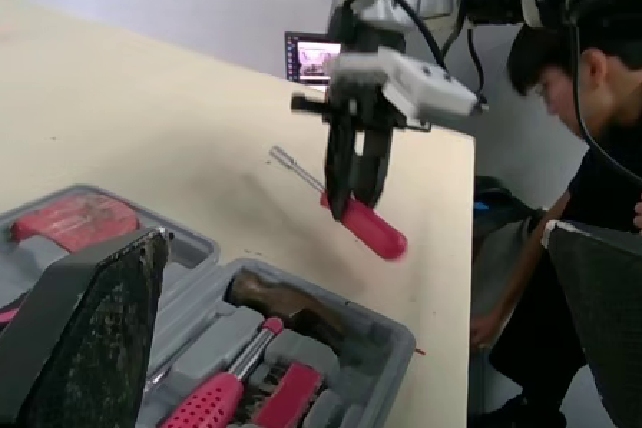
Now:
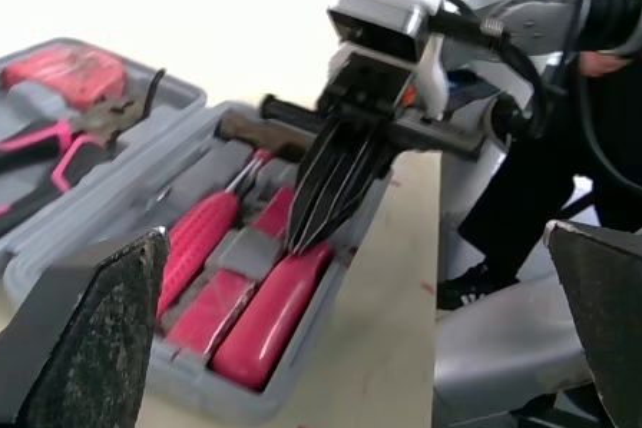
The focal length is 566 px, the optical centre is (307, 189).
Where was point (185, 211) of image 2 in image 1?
[183, 397]
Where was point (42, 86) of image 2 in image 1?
[51, 242]
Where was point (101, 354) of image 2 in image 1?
on the gripper
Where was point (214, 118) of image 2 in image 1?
[225, 278]
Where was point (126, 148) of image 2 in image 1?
hidden
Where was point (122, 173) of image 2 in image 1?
hidden
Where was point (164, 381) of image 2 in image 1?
out of view
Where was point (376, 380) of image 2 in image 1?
out of view
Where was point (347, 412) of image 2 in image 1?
out of view
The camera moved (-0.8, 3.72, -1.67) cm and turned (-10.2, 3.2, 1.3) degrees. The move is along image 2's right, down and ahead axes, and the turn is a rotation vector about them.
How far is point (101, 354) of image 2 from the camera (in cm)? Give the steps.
Match in image 1: it moves with the camera, so can't triangulate
Depth ≈ 7.1 cm
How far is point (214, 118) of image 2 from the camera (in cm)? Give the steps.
Match in image 1: (225, 278)
Lens distortion: small
With the camera's turn undone = (225, 278) rotated by (10.2, -3.2, -1.3) degrees = (194, 179)
Disparity in y = 179 - 118 = 61 px
Pixels from centre = 179 - 189 = -10 px
Depth = (focal length * move down - pixels from centre * move ahead) / disparity = (566 * 3.72 - (-10) * (-1.67)) / 61 = (2105.52 - 16.7) / 61 = 2088.82 / 61 = 34.2 cm
